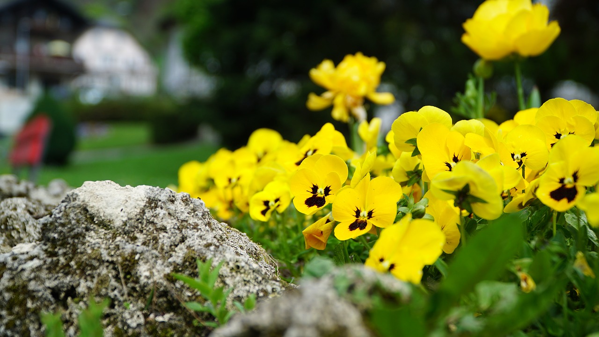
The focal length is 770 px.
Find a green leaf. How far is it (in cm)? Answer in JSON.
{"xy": [479, 260], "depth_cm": 44.6}
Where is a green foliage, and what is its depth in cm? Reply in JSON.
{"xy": [213, 294], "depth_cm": 46.1}
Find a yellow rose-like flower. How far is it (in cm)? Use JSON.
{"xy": [348, 86], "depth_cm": 60.0}
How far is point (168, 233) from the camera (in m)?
0.484
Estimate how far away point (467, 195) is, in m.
0.464
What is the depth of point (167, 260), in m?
0.479
